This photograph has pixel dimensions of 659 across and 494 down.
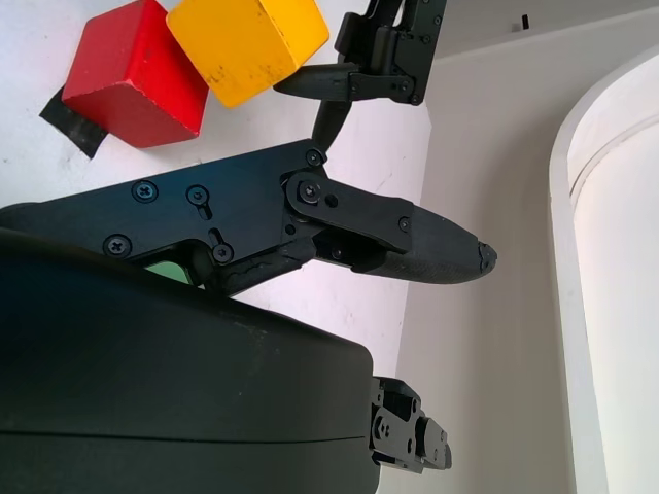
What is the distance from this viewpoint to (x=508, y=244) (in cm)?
99.4

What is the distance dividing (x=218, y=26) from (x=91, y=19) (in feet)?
0.252

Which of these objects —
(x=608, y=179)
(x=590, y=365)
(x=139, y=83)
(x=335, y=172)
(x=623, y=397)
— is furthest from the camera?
(x=608, y=179)

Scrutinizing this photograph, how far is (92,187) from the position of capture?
8.27 inches

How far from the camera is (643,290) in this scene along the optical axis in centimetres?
82.4

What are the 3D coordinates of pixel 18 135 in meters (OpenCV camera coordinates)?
(-0.143, -0.050, 0.179)

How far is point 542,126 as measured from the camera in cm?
117.1

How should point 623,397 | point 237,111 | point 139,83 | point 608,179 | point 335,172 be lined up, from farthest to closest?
point 608,179 → point 623,397 → point 335,172 → point 237,111 → point 139,83

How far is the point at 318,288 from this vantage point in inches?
17.27

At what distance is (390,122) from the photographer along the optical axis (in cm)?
72.6

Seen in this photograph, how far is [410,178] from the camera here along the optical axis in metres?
0.838

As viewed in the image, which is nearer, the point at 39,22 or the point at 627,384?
the point at 39,22

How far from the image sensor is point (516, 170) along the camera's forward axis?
111.7 centimetres

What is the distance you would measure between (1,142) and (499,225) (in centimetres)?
102.6

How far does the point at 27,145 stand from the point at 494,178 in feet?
3.670

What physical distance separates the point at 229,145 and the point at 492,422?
74.4 centimetres

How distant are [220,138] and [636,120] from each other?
1.142 metres

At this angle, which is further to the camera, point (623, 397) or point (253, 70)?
point (623, 397)

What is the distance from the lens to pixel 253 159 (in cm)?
9.0

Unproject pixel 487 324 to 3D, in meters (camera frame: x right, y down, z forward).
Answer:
(0.332, 0.171, 0.899)

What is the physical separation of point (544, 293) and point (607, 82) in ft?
1.697

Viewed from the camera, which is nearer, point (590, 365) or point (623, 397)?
point (590, 365)

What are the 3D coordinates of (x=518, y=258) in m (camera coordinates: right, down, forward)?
(0.429, 0.025, 0.961)
